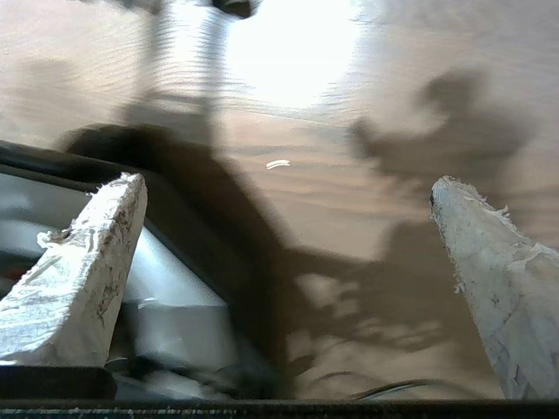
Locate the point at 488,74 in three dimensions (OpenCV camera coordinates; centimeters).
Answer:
(25.8, -16.7, 47.9)

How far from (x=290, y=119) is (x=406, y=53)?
0.564 ft

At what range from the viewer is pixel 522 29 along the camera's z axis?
45.6cm

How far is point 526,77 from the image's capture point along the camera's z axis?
1.548 ft

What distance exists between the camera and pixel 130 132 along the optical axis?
2.002ft

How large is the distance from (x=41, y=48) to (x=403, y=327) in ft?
2.476

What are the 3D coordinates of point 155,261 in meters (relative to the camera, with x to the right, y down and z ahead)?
(-0.146, 0.061, 0.434)

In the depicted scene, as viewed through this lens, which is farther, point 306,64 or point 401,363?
point 401,363

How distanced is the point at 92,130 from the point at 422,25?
1.720 feet

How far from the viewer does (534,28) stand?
0.453 metres

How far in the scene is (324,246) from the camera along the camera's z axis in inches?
24.21

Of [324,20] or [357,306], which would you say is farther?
[357,306]

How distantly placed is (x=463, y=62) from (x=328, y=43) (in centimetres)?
17.0

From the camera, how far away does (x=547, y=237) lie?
0.538 m

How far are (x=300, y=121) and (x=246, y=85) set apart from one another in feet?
0.310

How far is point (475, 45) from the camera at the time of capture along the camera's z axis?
47.0cm

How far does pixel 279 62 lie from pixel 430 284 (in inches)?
16.01

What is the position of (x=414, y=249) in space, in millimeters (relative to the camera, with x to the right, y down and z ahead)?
(205, 61, 586)

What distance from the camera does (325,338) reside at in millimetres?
688

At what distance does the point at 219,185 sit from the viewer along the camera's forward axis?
0.613 meters
